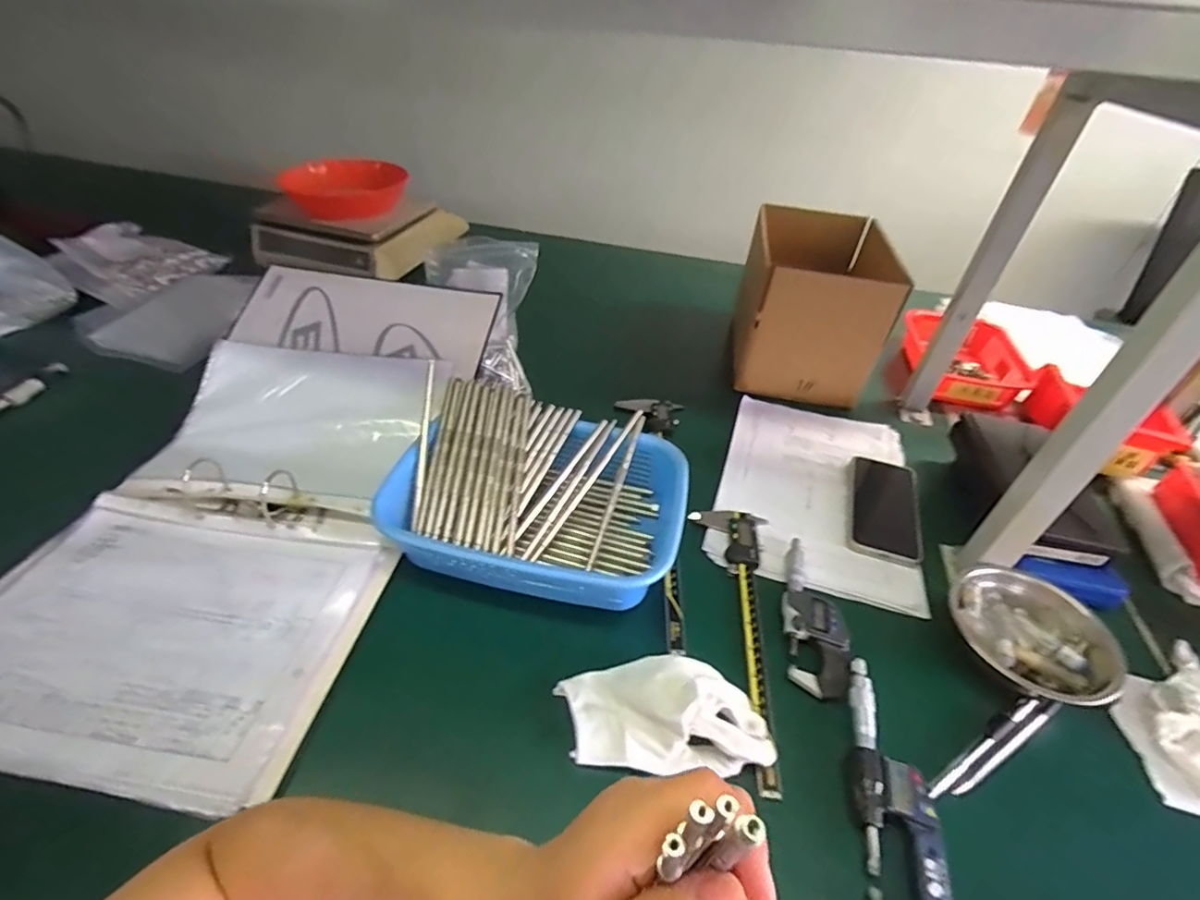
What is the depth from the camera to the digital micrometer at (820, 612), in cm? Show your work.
Opposite edges: (799, 539), (814, 698)
Physical size parallel to the image plane: about 15.2 cm
Size in pixels = sqrt((814 - 799)^2 + (698 - 539)^2) = 160 px
Focal length: about 540 px
Depth = focal length * physical size / size in pixels = 540 * 15.2 / 160 = 51.3 cm
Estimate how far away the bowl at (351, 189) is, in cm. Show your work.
Opposite edges: (277, 184), (409, 178)
Physical size parallel to the image plane: about 23.9 cm
Size in pixels = sqrt((409 - 277)^2 + (184 - 178)^2) = 132 px
Depth = focal length * physical size / size in pixels = 540 * 23.9 / 132 = 97.8 cm
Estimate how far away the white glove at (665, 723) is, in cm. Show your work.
Opposite edges: (568, 711), (763, 719)
Physical size parallel to the image plane: about 15.4 cm
Size in pixels = sqrt((763 - 568)^2 + (719 - 711)^2) = 195 px
Depth = focal length * physical size / size in pixels = 540 * 15.4 / 195 = 42.6 cm
